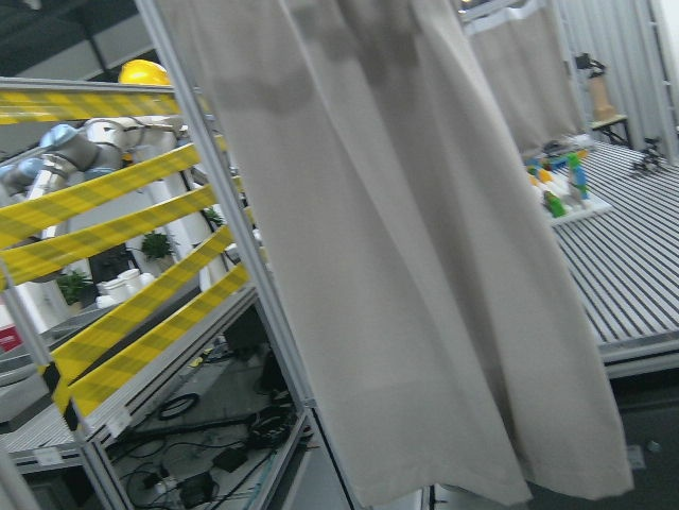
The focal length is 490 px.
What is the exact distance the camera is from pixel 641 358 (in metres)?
0.871

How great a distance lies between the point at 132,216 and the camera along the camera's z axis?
169.0 centimetres

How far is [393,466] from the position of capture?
1.014 metres

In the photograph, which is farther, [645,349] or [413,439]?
[413,439]

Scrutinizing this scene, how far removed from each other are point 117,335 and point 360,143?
3.476 ft

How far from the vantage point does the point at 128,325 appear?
1529mm

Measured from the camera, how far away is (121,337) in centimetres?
148.6

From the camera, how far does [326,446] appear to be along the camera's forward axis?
107.4 centimetres

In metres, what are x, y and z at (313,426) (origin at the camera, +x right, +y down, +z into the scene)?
(-0.057, 0.367, 1.065)

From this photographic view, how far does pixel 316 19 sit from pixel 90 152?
1287mm

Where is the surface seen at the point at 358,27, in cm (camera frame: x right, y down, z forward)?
(3.0, -37.7, 80.8)

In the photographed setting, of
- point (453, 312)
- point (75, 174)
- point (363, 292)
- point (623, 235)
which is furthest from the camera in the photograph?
point (75, 174)

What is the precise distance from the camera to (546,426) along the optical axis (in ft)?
2.849

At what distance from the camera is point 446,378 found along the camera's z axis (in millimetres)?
921

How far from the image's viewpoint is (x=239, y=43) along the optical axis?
87.2 centimetres

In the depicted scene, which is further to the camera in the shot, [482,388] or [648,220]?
[648,220]

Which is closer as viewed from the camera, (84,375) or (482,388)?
(482,388)

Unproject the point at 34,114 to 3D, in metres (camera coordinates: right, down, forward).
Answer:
(-0.880, -0.411, 1.414)

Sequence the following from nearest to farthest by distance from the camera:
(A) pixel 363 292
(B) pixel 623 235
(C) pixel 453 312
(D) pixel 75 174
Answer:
(C) pixel 453 312
(A) pixel 363 292
(B) pixel 623 235
(D) pixel 75 174

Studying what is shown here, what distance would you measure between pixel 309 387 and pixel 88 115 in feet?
4.043

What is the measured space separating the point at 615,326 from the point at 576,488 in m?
0.303

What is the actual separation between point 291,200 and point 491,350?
46.1 centimetres

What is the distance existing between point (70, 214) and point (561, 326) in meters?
1.331
